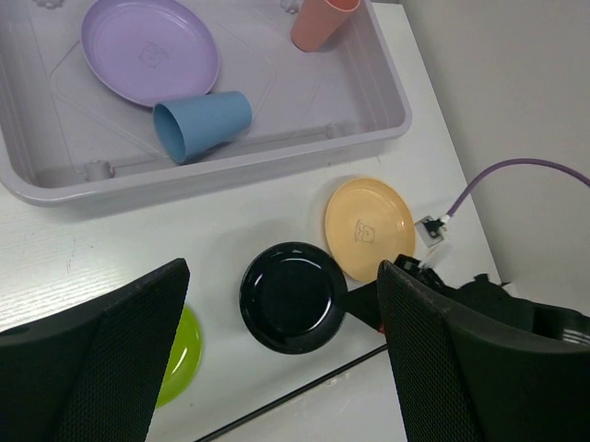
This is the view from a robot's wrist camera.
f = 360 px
If this image were spun half a turn, would the gripper appear right of the blue cup? -> No
Assuming grippers parked at each side edge of the image and the closer one picks things up, will the left gripper pick up the blue cup? -> Yes
